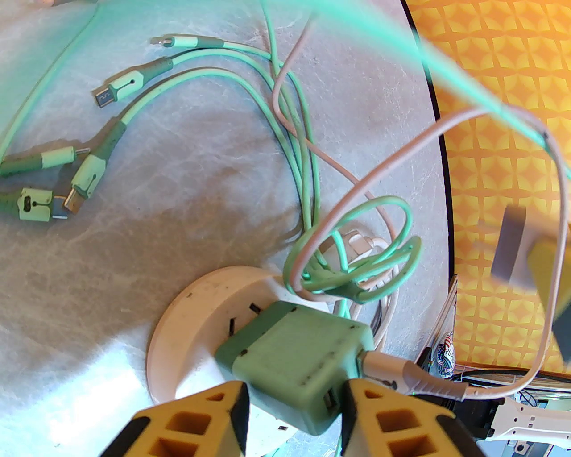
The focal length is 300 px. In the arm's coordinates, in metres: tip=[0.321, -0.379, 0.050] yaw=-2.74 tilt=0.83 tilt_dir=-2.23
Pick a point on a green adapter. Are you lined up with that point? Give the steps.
Green adapter: at (294, 353)
Spot straight below the gripper: (267, 376)
Gap right in the image ~ 0.007 m
Gap up in the image ~ 0.009 m
Image right, in the arm's axes = (cos(yaw), sin(yaw)) = (cos(-2.74), sin(-2.74)) = (-0.920, -0.391)
Image up, in the arm's axes = (-sin(yaw), cos(yaw)) = (0.391, -0.920)
Move = gap right * image right + gap up * image up = 0.007 * (-0.920, -0.391) + 0.009 * (0.391, -0.920) = (-0.003, -0.011) m
New position = tip + move = (0.321, -0.379) + (-0.003, -0.011) = (0.318, -0.390) m
Distance to move = sqrt((-0.003)**2 + (-0.011)**2) = 0.011 m
Lined up (within 0.02 m)? 0.011 < 0.02, so yes
